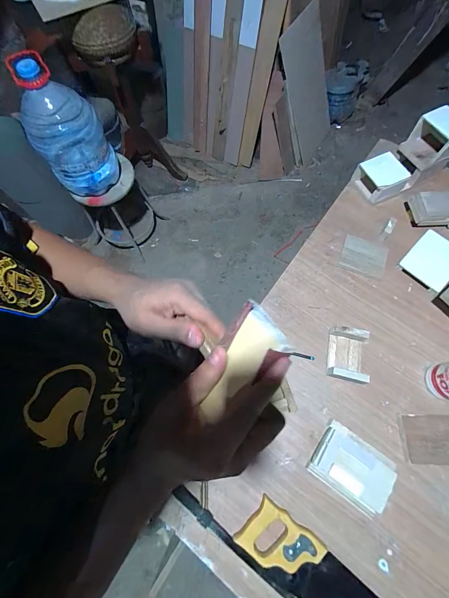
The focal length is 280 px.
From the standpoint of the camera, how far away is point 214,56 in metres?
1.302

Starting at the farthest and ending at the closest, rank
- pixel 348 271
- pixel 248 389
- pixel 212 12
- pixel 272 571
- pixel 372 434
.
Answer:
pixel 212 12, pixel 348 271, pixel 372 434, pixel 272 571, pixel 248 389

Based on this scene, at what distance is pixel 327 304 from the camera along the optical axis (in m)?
0.732

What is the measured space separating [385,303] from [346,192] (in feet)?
1.155

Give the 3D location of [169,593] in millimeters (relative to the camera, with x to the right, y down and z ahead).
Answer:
(-207, 1086, 1153)

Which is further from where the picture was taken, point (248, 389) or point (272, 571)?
point (272, 571)

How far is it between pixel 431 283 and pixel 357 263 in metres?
0.183

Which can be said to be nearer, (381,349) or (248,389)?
(248,389)

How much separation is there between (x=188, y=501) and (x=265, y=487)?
0.509 ft

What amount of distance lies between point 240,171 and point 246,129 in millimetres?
234

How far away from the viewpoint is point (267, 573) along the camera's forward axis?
56.0cm

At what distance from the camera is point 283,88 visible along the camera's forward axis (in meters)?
1.355

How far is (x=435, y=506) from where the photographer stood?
59.2 cm

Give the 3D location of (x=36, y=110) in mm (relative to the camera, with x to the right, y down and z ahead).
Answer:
(-561, -567, 782)

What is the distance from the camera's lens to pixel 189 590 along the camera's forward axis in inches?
45.68

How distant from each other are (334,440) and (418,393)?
0.764 ft

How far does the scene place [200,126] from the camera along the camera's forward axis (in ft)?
5.185

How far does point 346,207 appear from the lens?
818mm

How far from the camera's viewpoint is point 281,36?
1.127m

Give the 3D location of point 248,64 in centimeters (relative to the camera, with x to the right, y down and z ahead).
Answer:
(12.0, -116.5, 129.1)

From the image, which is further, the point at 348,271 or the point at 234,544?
the point at 348,271

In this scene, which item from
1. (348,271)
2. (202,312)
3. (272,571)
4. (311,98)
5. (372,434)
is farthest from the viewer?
(311,98)

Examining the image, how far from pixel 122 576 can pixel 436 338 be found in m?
1.391
